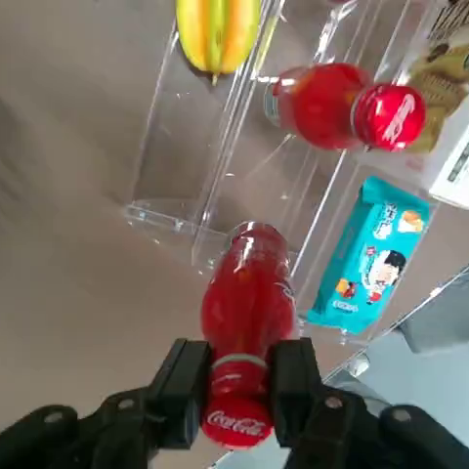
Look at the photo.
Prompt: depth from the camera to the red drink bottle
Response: ~15.5 centimeters.

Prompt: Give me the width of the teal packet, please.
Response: ~5.2 centimeters.

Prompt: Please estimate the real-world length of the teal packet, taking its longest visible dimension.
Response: ~11.6 centimeters.

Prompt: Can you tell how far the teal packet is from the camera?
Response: ~27.1 centimeters.

